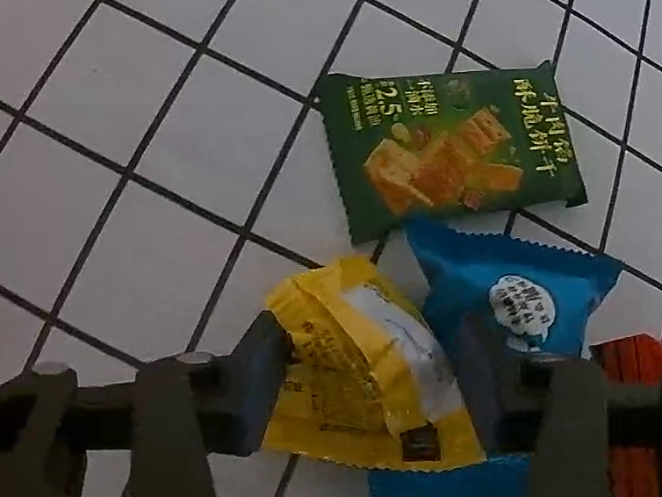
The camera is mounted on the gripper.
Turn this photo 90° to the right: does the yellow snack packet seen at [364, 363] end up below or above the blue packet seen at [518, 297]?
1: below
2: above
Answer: 2
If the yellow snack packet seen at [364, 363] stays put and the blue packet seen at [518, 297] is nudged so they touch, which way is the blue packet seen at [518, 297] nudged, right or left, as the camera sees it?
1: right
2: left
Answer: 2
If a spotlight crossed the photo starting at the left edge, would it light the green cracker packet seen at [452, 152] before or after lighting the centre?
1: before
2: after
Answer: 2
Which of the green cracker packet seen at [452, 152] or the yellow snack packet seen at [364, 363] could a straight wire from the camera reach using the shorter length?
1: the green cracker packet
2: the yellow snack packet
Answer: 2
